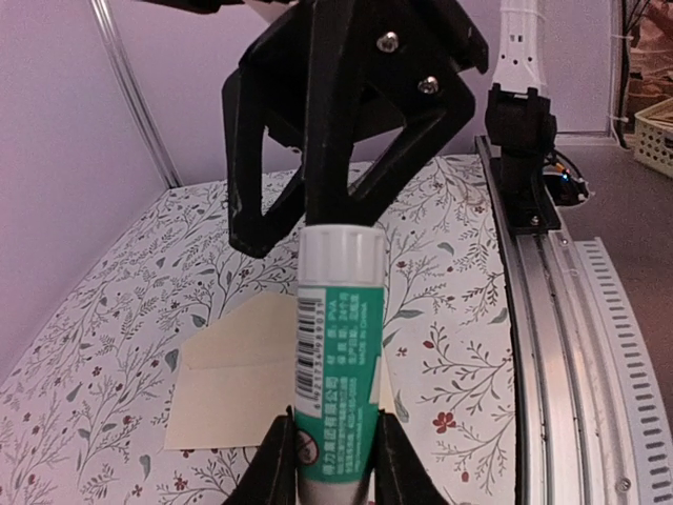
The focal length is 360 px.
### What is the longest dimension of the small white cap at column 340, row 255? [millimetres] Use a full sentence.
In the real world, the longest dimension of the small white cap at column 340, row 255 is about 21 mm.

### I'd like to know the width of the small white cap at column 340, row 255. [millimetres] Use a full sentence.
Width-wise, the small white cap at column 340, row 255 comes in at 14 mm.

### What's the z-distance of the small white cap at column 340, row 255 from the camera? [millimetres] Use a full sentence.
The small white cap at column 340, row 255 is at a depth of 82 mm.

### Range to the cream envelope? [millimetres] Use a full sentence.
The z-distance from the camera to the cream envelope is 327 mm.

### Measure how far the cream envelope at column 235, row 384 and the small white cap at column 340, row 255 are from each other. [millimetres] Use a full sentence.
A string stretched from the cream envelope at column 235, row 384 to the small white cap at column 340, row 255 would measure 295 mm.

